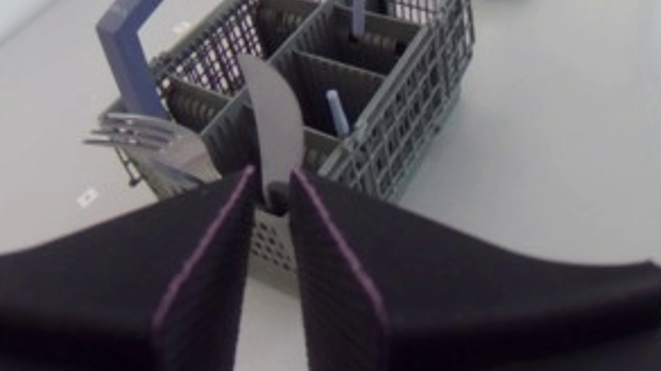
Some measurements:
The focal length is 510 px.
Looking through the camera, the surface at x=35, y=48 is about 57 centimetres away.
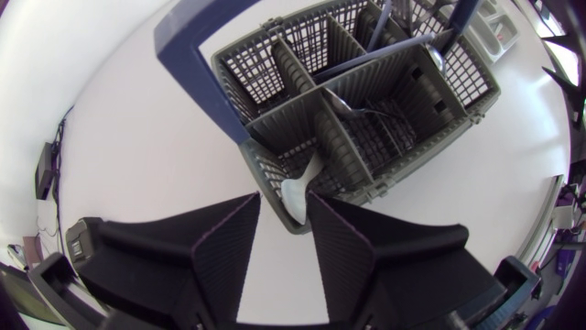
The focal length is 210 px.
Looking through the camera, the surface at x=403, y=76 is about 17 centimetres away.
